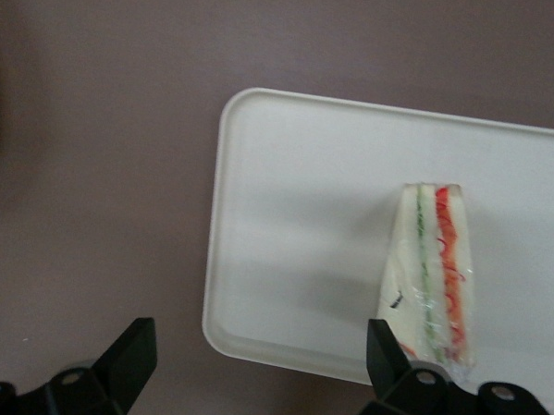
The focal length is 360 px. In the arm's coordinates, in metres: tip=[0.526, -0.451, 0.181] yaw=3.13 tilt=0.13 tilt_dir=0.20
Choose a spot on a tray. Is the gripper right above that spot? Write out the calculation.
Tray: pixel (289, 223)
Spot straight below the gripper: (301, 226)
Error right in the picture ~ -0.011 m
Error up in the picture ~ 0.004 m
Picture right, in the arm's axes = (cos(yaw), sin(yaw)) = (cos(3.13), sin(3.13)) = (-1.000, 0.012)
Picture up, in the arm's axes = (-sin(yaw), cos(yaw)) = (-0.012, -1.000)
Move = error right * picture right + error up * picture up = -0.011 * (-1.000, 0.012) + 0.004 * (-0.012, -1.000) = (0.011, -0.004) m
Target = tip + move = (0.526, -0.451) + (0.011, -0.004) = (0.537, -0.455) m
Length of the move = sqrt(0.011**2 + (-0.004)**2) = 0.012 m
Lined up (within 0.02 m)? 0.012 < 0.02, so yes
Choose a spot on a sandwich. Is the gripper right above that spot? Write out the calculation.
Sandwich: pixel (434, 274)
Spot straight below the gripper: (301, 226)
Error right in the picture ~ 0.119 m
Error up in the picture ~ -0.038 m
Picture right, in the arm's axes = (cos(yaw), sin(yaw)) = (cos(3.13), sin(3.13)) = (-1.000, 0.012)
Picture up, in the arm's axes = (-sin(yaw), cos(yaw)) = (-0.012, -1.000)
Move = error right * picture right + error up * picture up = 0.119 * (-1.000, 0.012) + (-0.038) * (-0.012, -1.000) = (-0.119, 0.039) m
Target = tip + move = (0.526, -0.451) + (-0.119, 0.039) = (0.407, -0.412) m
Length of the move = sqrt((-0.119)**2 + 0.039**2) = 0.125 m
Lined up (within 0.02 m)? 0.125 >= 0.02, so no
